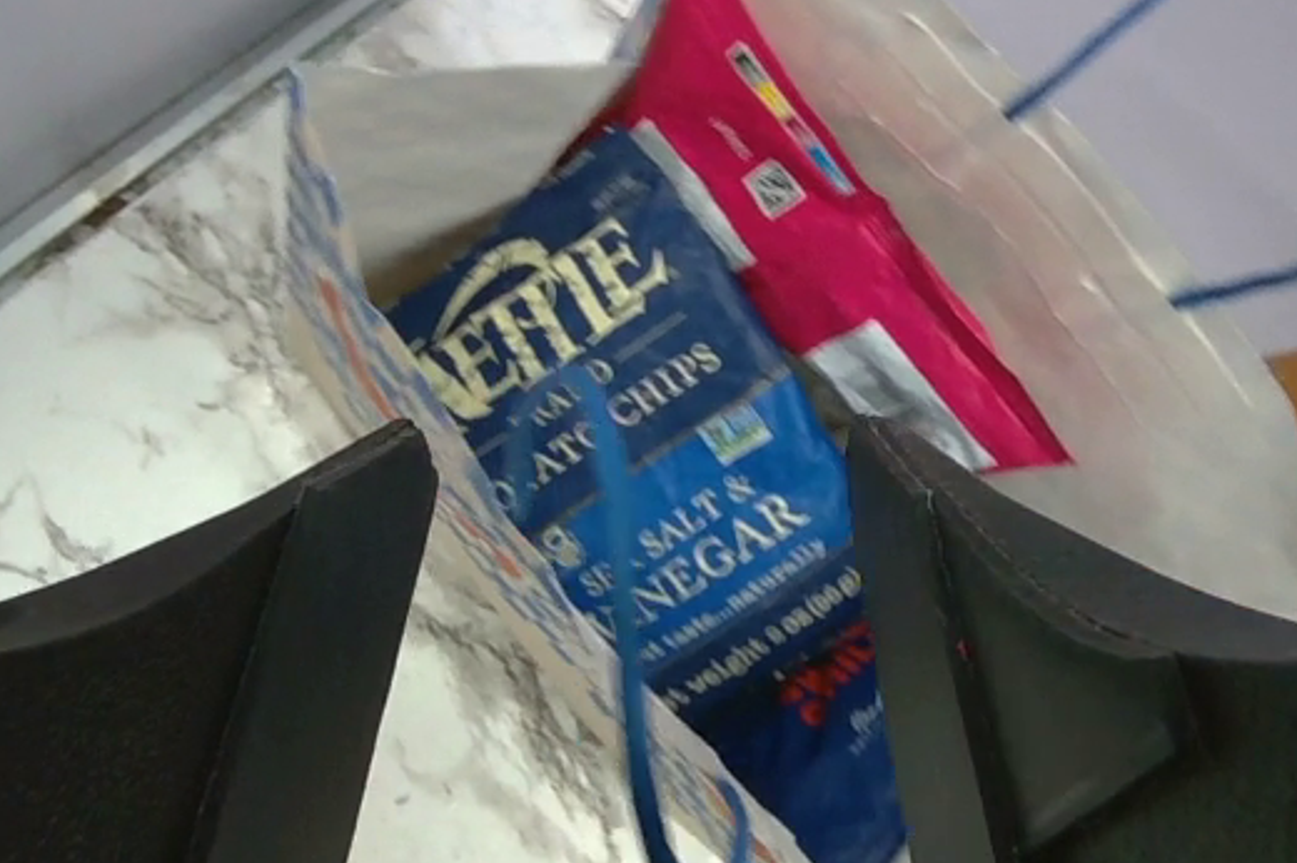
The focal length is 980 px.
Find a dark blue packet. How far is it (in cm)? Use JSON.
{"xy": [594, 275], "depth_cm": 33.6}
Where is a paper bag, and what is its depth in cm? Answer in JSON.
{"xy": [402, 163], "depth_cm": 26.4}
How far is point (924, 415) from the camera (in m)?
0.33
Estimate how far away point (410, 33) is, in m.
0.50
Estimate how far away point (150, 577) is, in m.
0.08
